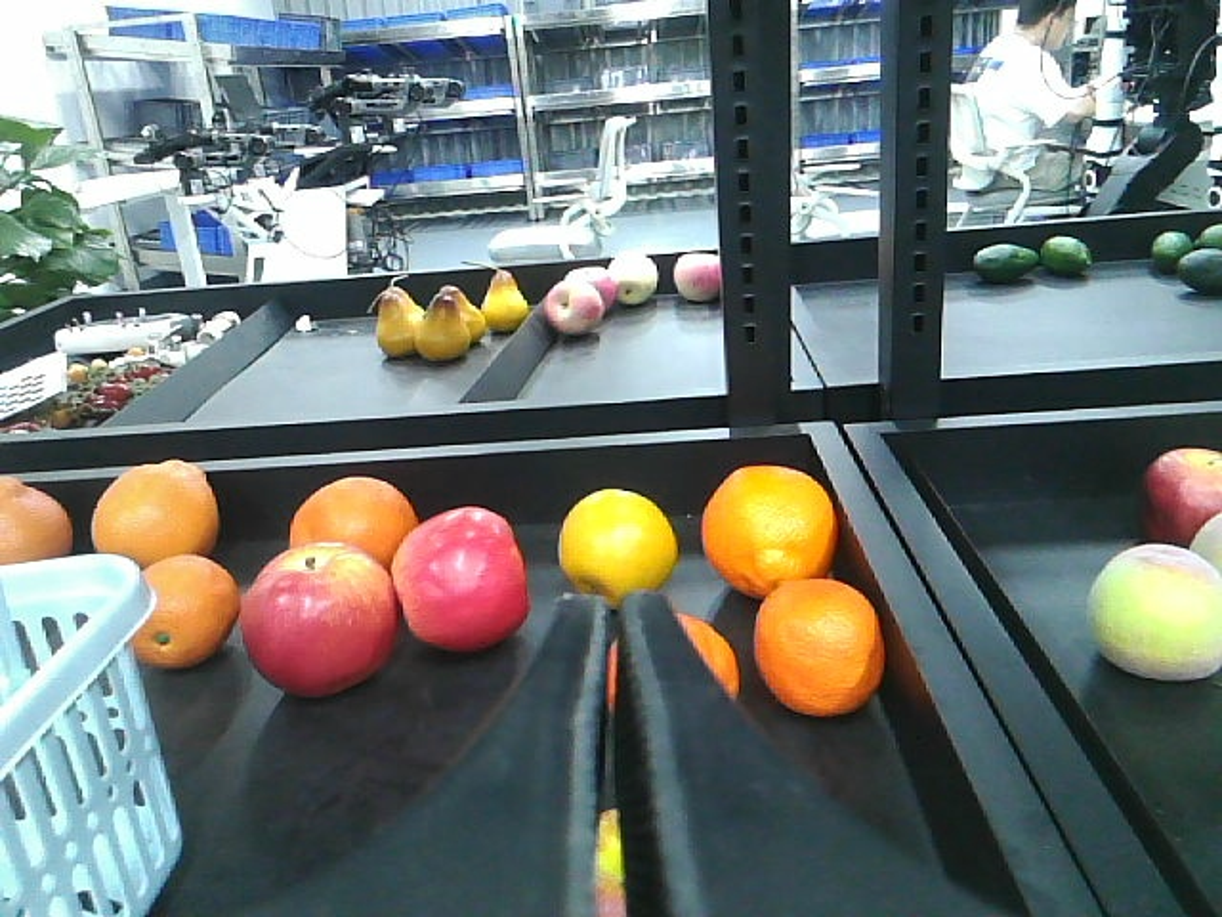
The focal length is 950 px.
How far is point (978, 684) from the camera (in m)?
0.469
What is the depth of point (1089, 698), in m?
0.546
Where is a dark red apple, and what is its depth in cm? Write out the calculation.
Pixel: (319, 610)
Opposite edges: (301, 548), (337, 690)
Size in pixels = √((337 − 301)² + (690 − 548)²) = 146 px
Real size ≈ 9.2 cm
Distance = focal length × real size ÷ size in pixels = 950 × 9.2 ÷ 146 = 59.9 cm
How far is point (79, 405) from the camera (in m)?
1.168
